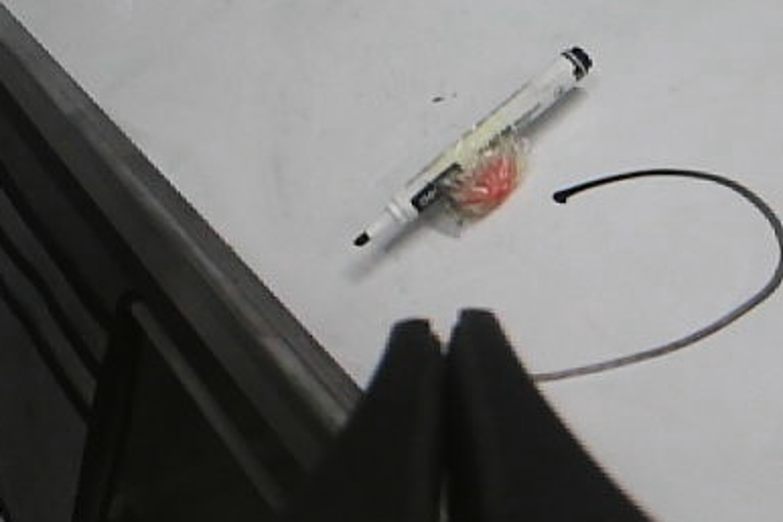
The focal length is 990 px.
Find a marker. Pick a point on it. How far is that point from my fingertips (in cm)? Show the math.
Where the fingertips would meet: at (454, 389), depth ≈ 11.7 cm
Marker: at (532, 100), depth ≈ 45.8 cm
Forward = object depth - fingertip depth = 45.8 - 11.7 = 34.1 cm
Right of the fingertips ≈ 3.8 cm
Down from the fingertips ≈ -4.0 cm
Distance = √(forward² + right² + down²) = √(34.1² + 3.8² + (-4.0)²) = 34.5 cm
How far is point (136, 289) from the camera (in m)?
0.649
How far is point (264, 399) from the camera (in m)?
0.464
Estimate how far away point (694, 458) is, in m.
0.343
